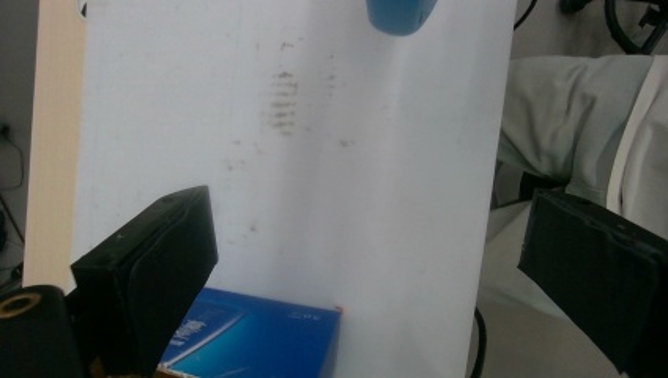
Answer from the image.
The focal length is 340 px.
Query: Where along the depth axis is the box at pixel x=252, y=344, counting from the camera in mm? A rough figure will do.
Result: The depth is 300 millimetres.
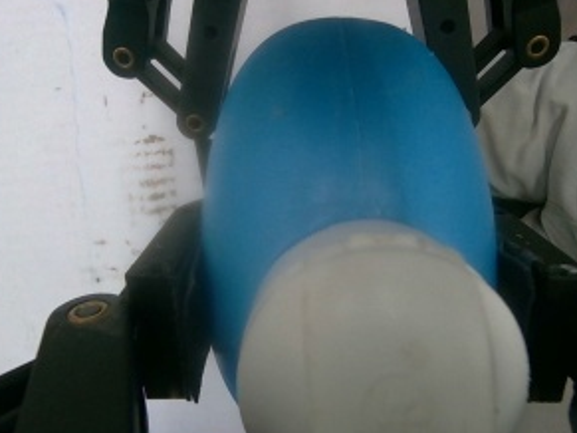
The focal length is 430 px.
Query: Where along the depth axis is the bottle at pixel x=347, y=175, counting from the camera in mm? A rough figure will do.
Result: The depth is 65 millimetres.
